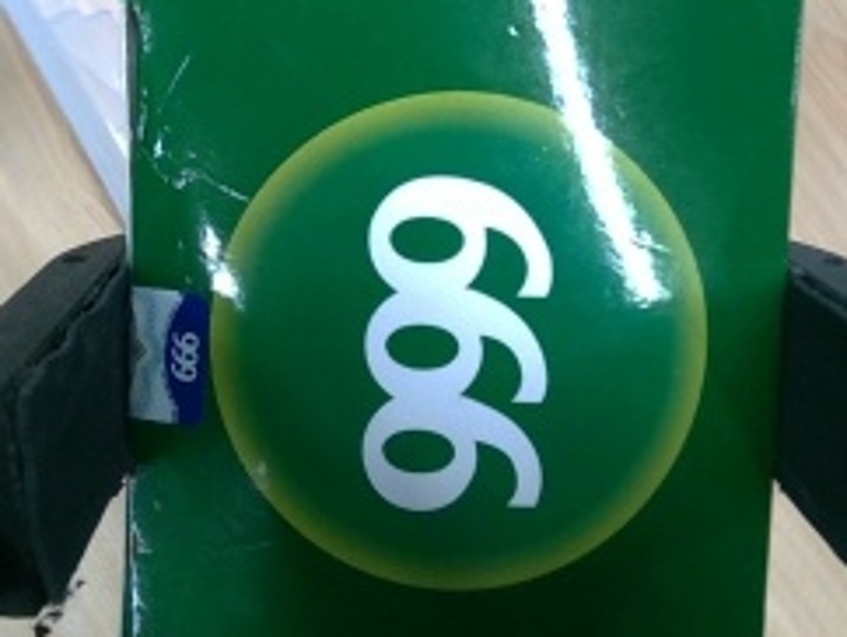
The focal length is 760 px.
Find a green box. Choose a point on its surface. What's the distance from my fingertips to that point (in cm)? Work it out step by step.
Where the fingertips would meet: pixel (429, 271), depth ~ 11.2 cm
Green box: pixel (460, 155), depth ~ 8.1 cm
Forward = object depth - fingertip depth = 8.1 - 11.2 = -3.1 cm
Right of the fingertips ~ 0.1 cm
Down from the fingertips ~ -1.4 cm
Distance = sqrt(forward**2 + right**2 + down**2) = sqrt((-3.1)**2 + 0.1**2 + (-1.4)**2) = 3.4 cm
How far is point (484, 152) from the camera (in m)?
0.081
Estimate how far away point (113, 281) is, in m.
0.083
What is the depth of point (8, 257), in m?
0.299
